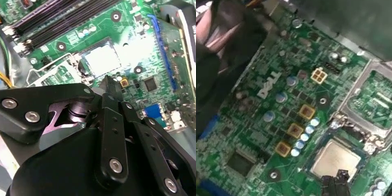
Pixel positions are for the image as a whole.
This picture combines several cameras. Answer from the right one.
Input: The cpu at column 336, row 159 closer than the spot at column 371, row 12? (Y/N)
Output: N.
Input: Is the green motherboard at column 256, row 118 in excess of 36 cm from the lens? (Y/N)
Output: N.
